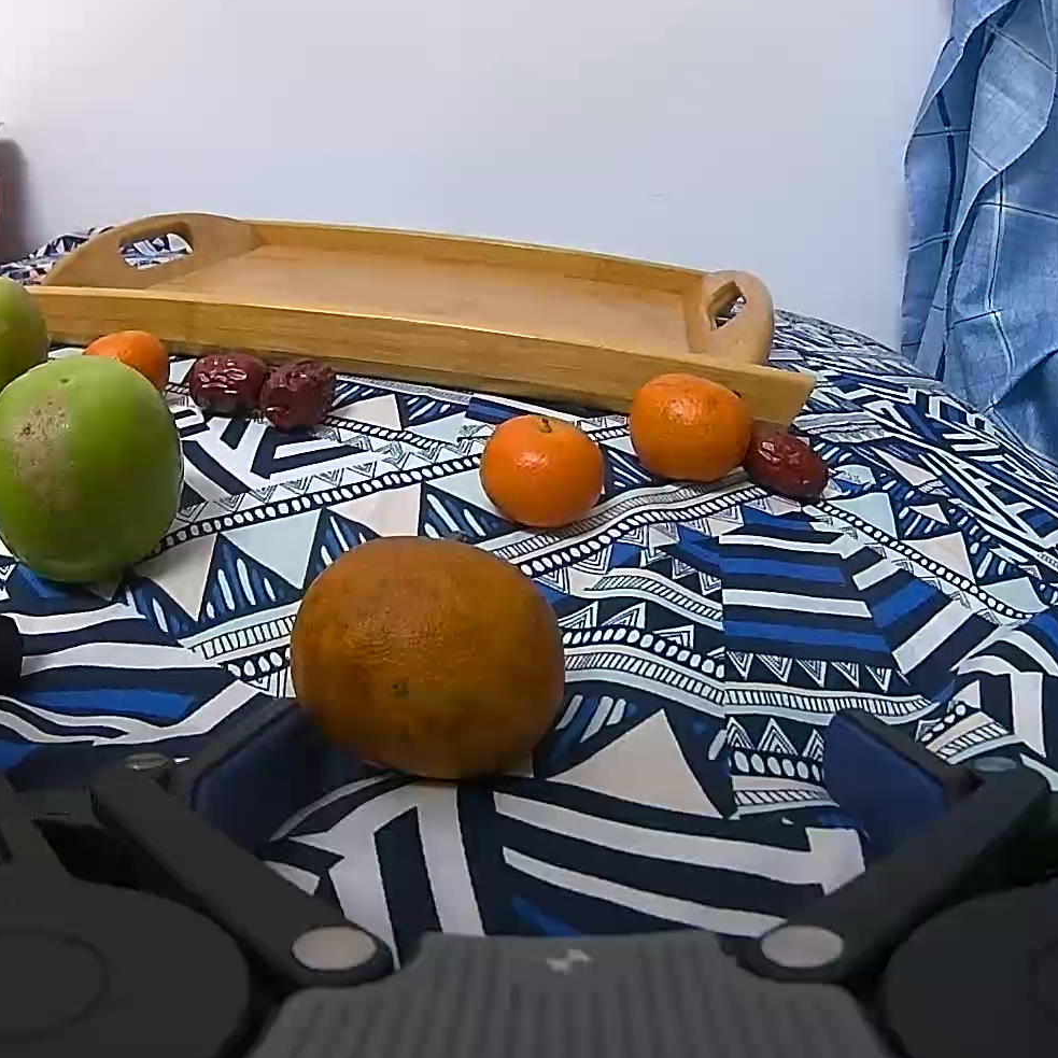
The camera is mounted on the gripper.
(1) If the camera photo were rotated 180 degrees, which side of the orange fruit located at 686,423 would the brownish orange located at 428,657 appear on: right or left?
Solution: right
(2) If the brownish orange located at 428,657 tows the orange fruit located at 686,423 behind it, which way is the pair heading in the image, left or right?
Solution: left
